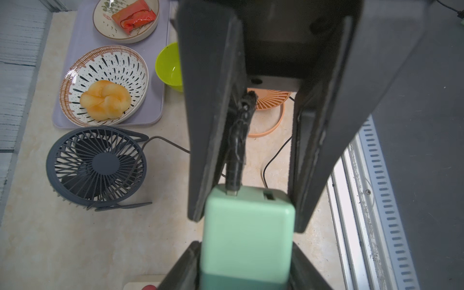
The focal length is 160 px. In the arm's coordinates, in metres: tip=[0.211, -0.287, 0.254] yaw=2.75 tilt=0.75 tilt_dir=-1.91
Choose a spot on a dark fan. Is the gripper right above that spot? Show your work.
Dark fan: at (95, 159)
Going straight down, the gripper lands at: (236, 243)
Error right in the image ~ -0.233 m
Error up in the image ~ 0.085 m
Image right, in the arm's axes = (cos(yaw), sin(yaw)) = (cos(2.75), sin(2.75)) = (-0.924, 0.382)
Image up, in the arm's axes = (-sin(yaw), cos(yaw)) = (-0.382, -0.924)
Move = error right * image right + error up * image up = -0.233 * (-0.924, 0.382) + 0.085 * (-0.382, -0.924) = (0.183, -0.168) m
Target = tip + move = (0.211, -0.287) + (0.183, -0.168) = (0.394, -0.455) m
Length of the move = sqrt(0.183**2 + (-0.168)**2) = 0.248 m
Lined up (within 0.02 m)? 0.248 >= 0.02, so no
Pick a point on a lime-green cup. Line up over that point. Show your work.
Lime-green cup: at (168, 59)
Going straight down, the gripper lands at: (236, 243)
Error right in the image ~ -0.170 m
Error up in the image ~ 0.325 m
Image right, in the arm's axes = (cos(yaw), sin(yaw)) = (cos(2.75), sin(2.75)) = (-0.924, 0.382)
Image up, in the arm's axes = (-sin(yaw), cos(yaw)) = (-0.382, -0.924)
Move = error right * image right + error up * image up = -0.170 * (-0.924, 0.382) + 0.325 * (-0.382, -0.924) = (0.033, -0.365) m
Target = tip + move = (0.211, -0.287) + (0.033, -0.365) = (0.244, -0.652) m
Length of the move = sqrt(0.033**2 + (-0.365)**2) = 0.366 m
Already lined up (within 0.02 m)? 0.366 >= 0.02, so no
